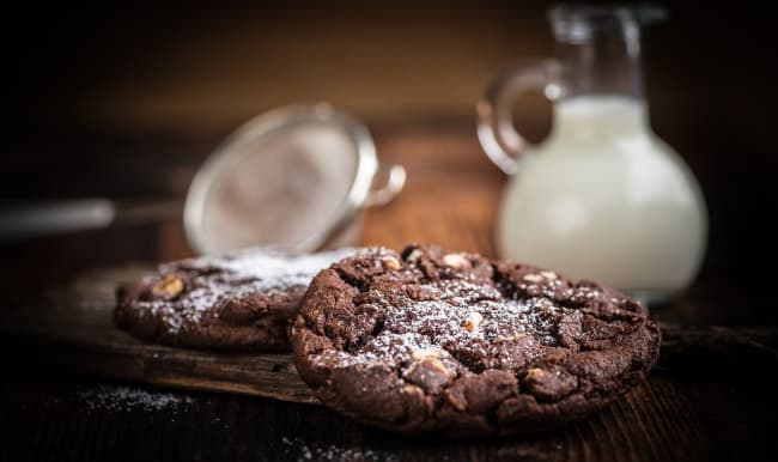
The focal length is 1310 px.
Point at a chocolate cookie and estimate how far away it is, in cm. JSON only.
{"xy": [468, 344], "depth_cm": 32.9}
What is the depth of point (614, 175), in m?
0.445
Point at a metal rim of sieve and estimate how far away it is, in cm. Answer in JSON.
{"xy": [269, 127], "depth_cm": 57.9}
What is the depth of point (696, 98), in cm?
76.5
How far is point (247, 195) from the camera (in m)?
0.552
